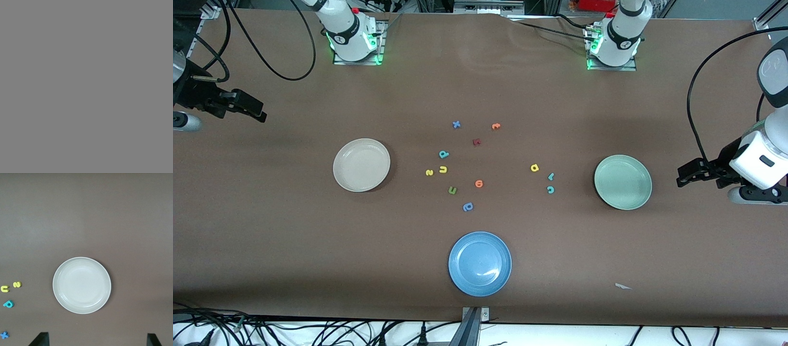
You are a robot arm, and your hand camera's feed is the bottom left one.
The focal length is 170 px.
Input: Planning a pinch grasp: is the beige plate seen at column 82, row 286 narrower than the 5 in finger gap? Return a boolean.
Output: False
